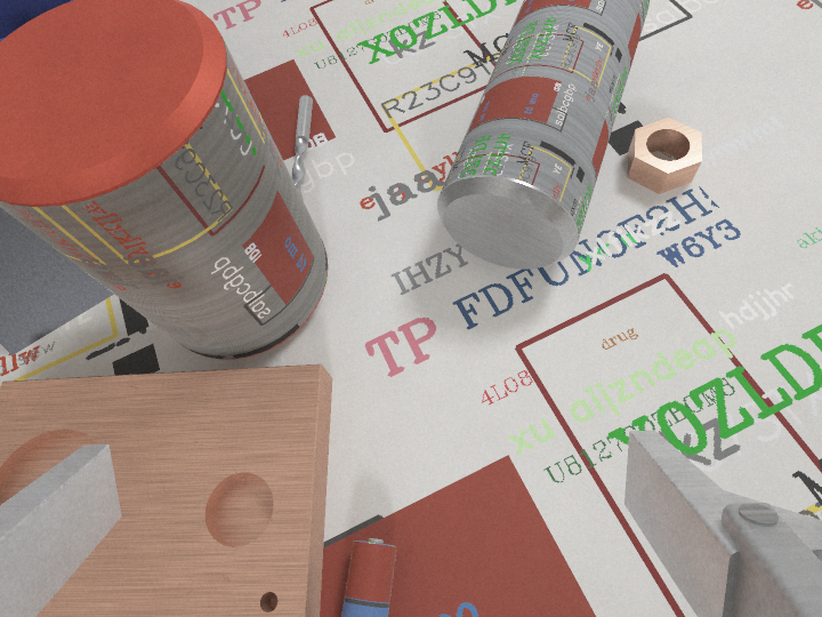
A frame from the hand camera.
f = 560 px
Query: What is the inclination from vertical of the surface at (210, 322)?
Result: approximately 0 degrees
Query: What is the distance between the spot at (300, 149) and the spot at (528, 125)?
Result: approximately 119 mm
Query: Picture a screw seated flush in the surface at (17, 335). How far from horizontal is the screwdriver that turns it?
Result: approximately 42 degrees
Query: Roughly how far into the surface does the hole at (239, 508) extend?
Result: approximately 8 mm
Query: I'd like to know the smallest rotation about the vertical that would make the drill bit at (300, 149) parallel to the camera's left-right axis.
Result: approximately 90 degrees
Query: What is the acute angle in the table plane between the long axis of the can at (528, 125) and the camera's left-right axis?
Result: approximately 69 degrees
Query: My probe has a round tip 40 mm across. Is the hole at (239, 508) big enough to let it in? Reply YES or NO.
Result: NO
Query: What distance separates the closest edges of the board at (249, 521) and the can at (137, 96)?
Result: approximately 9 mm
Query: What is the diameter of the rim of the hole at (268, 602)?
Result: approximately 6 mm
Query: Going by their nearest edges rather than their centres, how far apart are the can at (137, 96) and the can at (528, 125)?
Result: approximately 49 mm
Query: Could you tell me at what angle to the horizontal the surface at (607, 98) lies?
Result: approximately 59 degrees
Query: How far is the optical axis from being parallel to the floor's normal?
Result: approximately 27 degrees
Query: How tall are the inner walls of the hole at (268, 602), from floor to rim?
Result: approximately 9 mm
